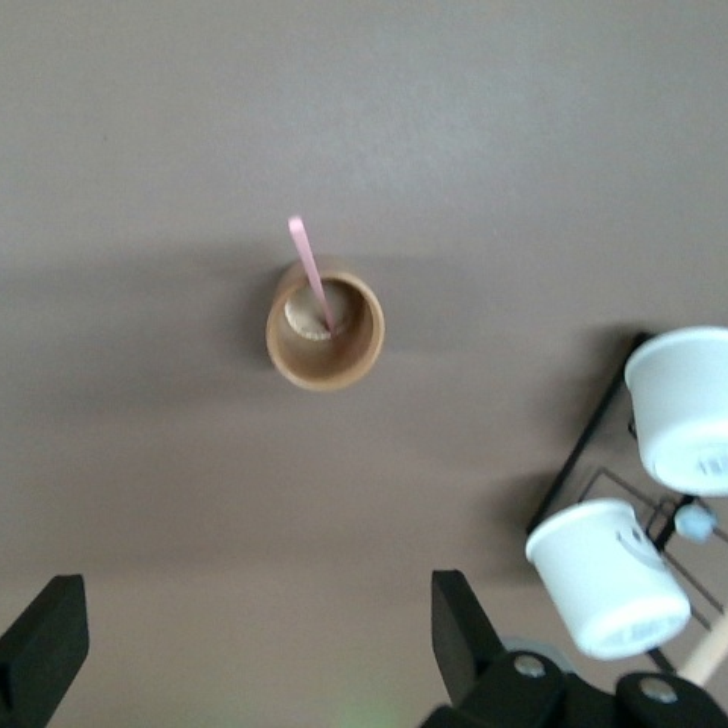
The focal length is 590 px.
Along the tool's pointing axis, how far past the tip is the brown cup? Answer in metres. That'd be 0.322 m.
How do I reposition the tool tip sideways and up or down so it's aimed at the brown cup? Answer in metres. Shift 0.029 m to the right and 0.028 m up.
